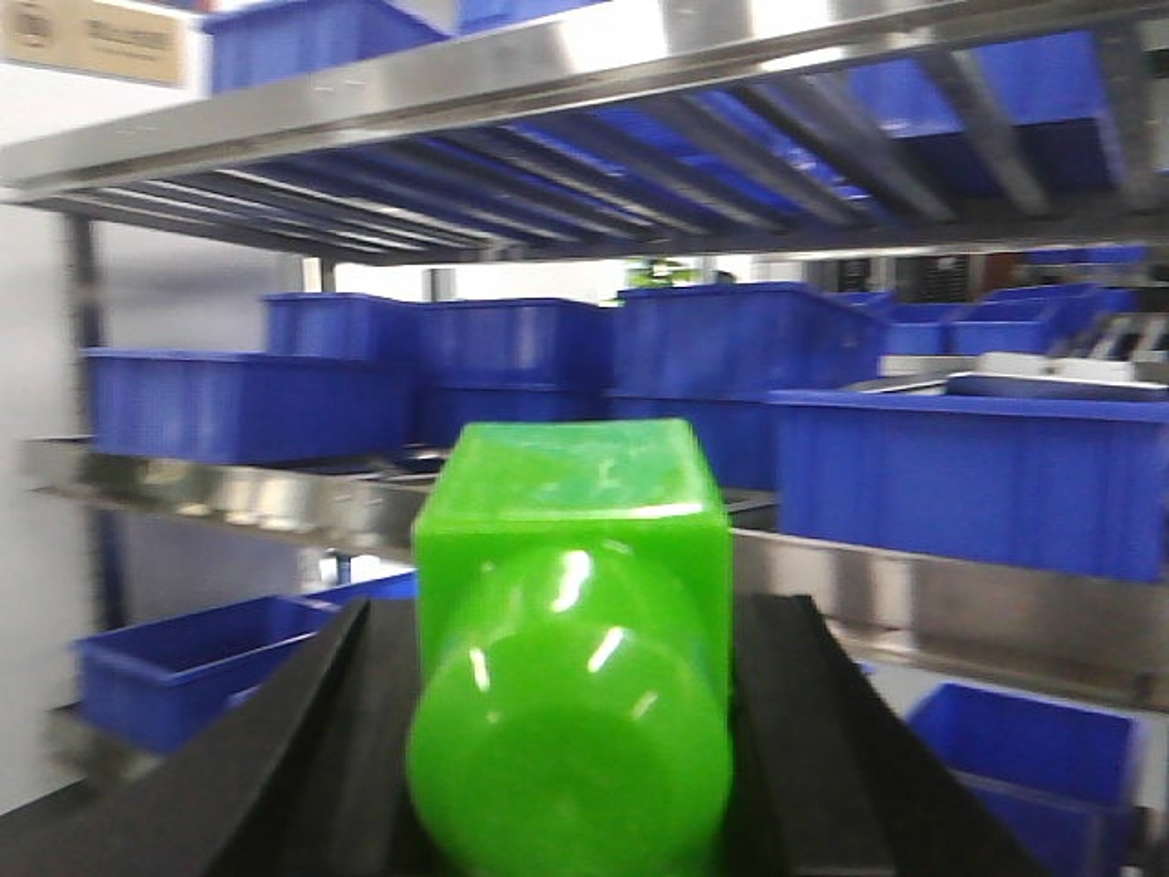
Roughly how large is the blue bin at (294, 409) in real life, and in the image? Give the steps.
Actual span ≈ 57.5 cm
Edges: (94, 404), (412, 413)
Span in the image = √((412 - 94)² + (413 - 404)²) = 318 px
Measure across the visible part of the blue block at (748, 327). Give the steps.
Actual span ≈ 16.3 cm
Edges: (748, 284), (748, 395)
Span in the image = 395 - 284 = 111 px
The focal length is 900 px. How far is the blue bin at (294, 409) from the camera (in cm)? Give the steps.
Depth = focal length × actual span / span in the image = 900 × 57.5 / 318 = 162.7 cm
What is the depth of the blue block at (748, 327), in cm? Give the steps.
Depth = focal length × actual span / span in the image = 900 × 16.3 / 111 = 132.2 cm
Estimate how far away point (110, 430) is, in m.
1.65
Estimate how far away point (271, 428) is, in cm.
146.8
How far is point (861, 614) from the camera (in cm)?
88.5
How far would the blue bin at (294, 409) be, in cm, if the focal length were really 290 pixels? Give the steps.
Depth = focal length × actual span / span in the image = 290 × 57.5 / 318 = 52.4 cm
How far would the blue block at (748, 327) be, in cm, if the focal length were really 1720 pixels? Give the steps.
Depth = focal length × actual span / span in the image = 1720 × 16.3 / 111 = 252.6 cm
